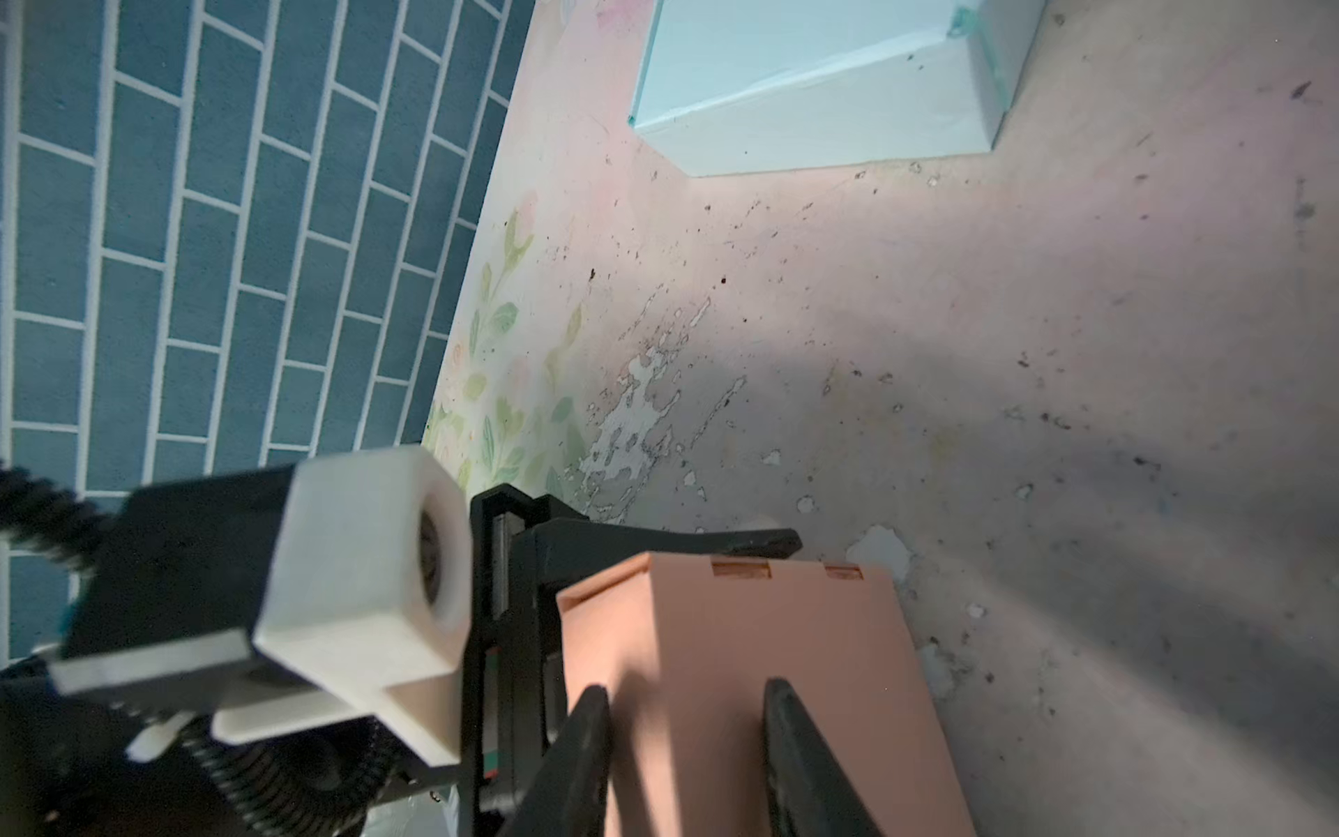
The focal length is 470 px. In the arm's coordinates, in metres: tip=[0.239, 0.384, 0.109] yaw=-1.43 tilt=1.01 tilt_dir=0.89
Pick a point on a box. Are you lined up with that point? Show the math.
Box: pixel (774, 85)
Where the gripper would land if lowered vertically: (884, 639)
Gap right in the image ≈ -0.002 m
Gap up in the image ≈ 0.175 m
Image right, in the arm's axes = (cos(yaw), sin(yaw)) = (cos(-1.43), sin(-1.43)) = (0.140, -0.990)
Image up, in the arm's axes = (-sin(yaw), cos(yaw)) = (0.990, 0.140)
Move = gap right · image right + gap up · image up = -0.002 · (0.140, -0.990) + 0.175 · (0.990, 0.140) = (0.173, 0.026) m
Target = tip + move = (0.239, 0.384) + (0.173, 0.026) = (0.412, 0.410) m
Length of the move = √(0.173² + 0.026²) = 0.175 m
Lined up (within 0.02 m)? 0.175 ≥ 0.02, so no
